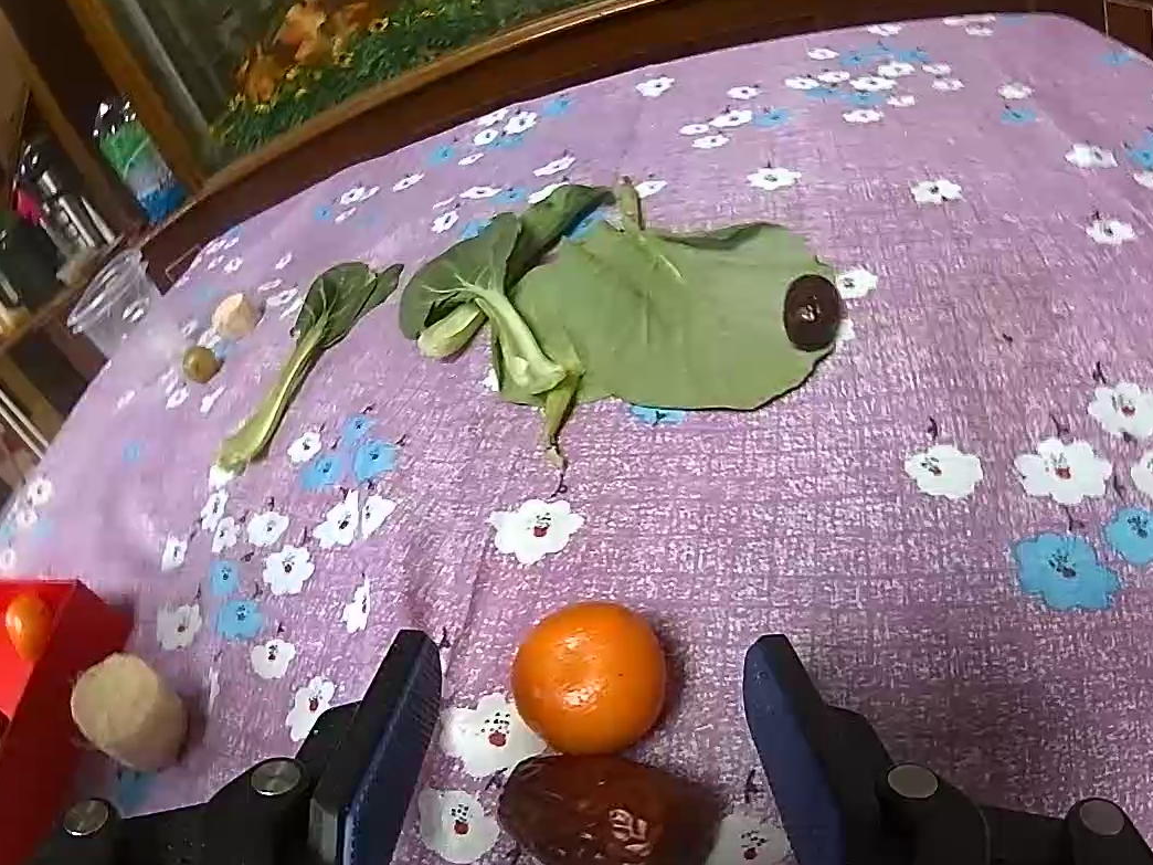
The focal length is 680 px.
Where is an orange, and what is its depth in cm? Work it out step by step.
Pixel: (589, 676)
Edges: (512, 678), (666, 678)
Span in the image = 666 - 512 = 154 px
Real span: about 3.3 cm
Depth = focal length * real span / span in the image = 680 * 3.3 / 154 = 14.6 cm
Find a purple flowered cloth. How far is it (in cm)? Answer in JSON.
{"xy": [1117, 502], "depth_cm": 13.5}
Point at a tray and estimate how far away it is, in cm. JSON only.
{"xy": [36, 707], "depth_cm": 18.9}
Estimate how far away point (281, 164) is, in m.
1.169
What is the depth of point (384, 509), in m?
0.227
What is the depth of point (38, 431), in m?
1.647
